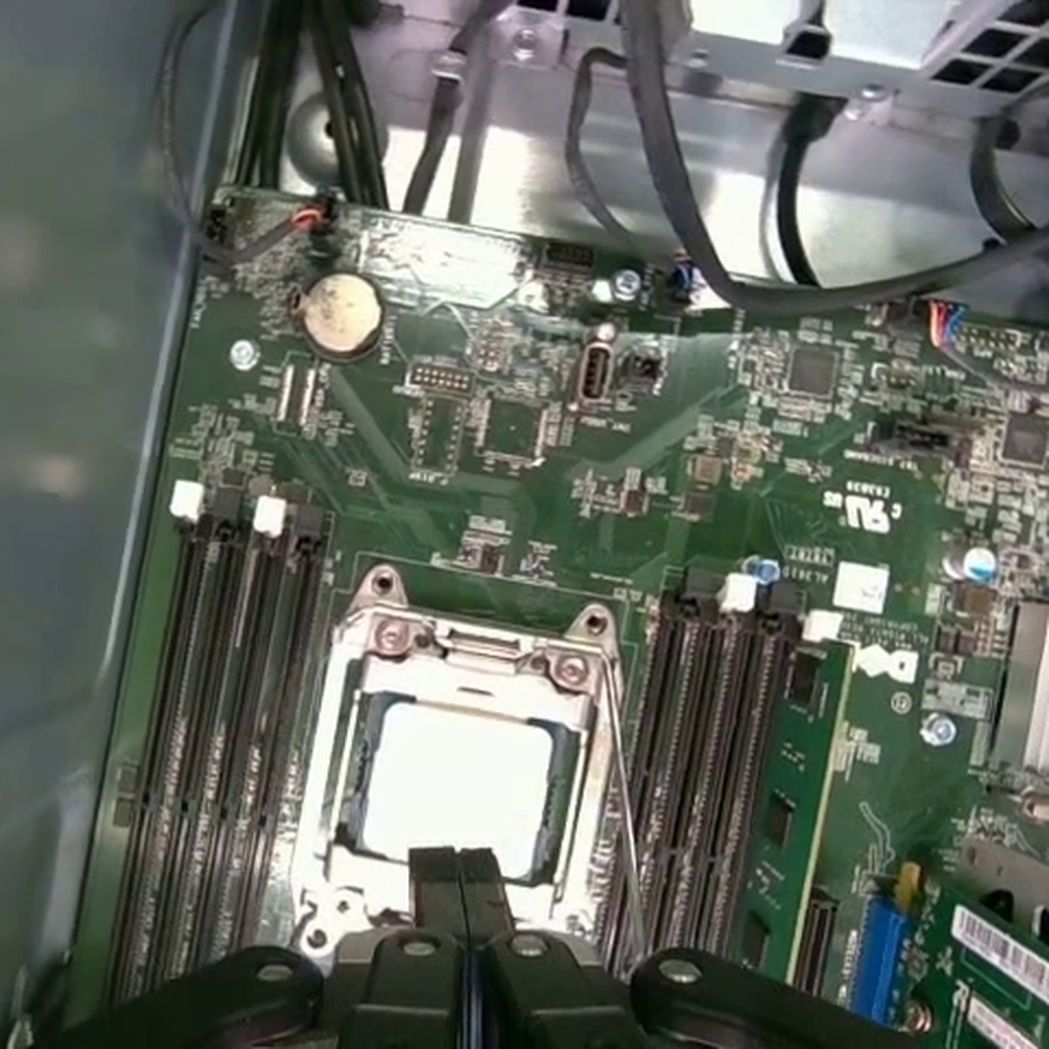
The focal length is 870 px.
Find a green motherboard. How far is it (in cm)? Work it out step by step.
Position in the image: (508, 435)
Opposite edges: (135, 611), (1014, 625)
Size in pixels = √((1014 - 135)² + (625 - 611)²) = 879 px
Actual size ≈ 22.9 cm
Distance = focal length · actual size / size in pixels = 870 · 22.9 / 879 = 22.7 cm
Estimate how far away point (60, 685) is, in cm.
19.4
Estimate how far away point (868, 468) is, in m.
0.224
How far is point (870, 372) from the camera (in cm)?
22.4
